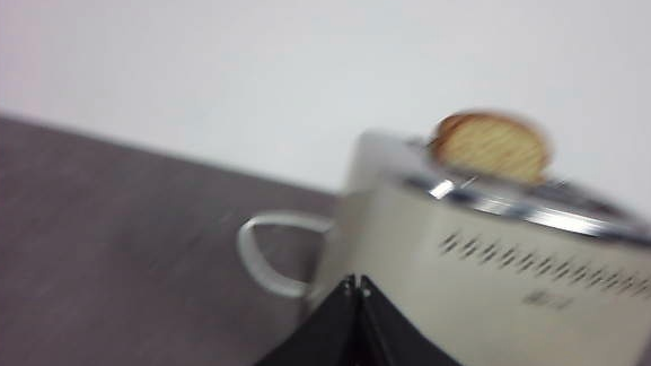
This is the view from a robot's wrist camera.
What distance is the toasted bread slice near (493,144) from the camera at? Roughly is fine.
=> 412 mm
